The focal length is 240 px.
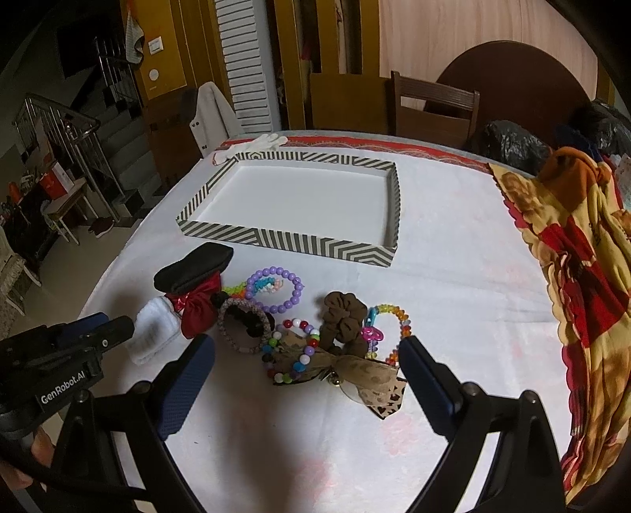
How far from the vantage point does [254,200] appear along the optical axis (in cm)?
40.5

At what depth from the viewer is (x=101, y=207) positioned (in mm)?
1709

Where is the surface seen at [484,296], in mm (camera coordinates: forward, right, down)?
(258, 241, 35)

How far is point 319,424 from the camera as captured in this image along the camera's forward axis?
19.5 centimetres

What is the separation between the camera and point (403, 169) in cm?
45.1

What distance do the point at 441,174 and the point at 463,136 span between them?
0.597m

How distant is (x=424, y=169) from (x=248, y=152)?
38.3 cm

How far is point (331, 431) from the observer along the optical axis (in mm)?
189

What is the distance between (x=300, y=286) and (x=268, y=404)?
5.47 inches

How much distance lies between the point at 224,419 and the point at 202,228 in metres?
0.263

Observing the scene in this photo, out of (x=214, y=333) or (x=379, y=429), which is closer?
(x=379, y=429)

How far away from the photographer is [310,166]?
0.451m

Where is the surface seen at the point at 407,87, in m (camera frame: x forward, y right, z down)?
(0.671, 0.398, -0.705)

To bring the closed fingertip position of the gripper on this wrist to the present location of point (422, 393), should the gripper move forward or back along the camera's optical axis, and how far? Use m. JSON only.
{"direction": "back", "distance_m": 0.050}

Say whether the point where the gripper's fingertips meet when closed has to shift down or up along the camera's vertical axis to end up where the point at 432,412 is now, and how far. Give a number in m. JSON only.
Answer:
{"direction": "down", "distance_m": 0.017}

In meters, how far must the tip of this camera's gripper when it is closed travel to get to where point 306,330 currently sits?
0.118

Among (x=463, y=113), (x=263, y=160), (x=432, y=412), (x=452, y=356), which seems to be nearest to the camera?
(x=432, y=412)

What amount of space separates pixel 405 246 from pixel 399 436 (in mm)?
244

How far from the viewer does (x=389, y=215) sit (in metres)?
0.353

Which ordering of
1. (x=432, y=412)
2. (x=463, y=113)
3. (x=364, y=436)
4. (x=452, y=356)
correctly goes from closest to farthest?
(x=432, y=412)
(x=364, y=436)
(x=452, y=356)
(x=463, y=113)

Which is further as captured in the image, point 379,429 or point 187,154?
point 187,154

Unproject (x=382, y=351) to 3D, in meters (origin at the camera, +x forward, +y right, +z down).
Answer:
(0.234, 0.081, 0.085)

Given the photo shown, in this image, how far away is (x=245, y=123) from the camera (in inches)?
41.07

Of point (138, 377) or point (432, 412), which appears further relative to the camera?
point (138, 377)

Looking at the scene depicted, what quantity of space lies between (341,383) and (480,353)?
6.66 inches

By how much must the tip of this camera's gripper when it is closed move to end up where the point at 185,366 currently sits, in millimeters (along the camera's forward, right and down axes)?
(-49, -47, 1)

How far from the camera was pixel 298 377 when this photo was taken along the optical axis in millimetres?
208
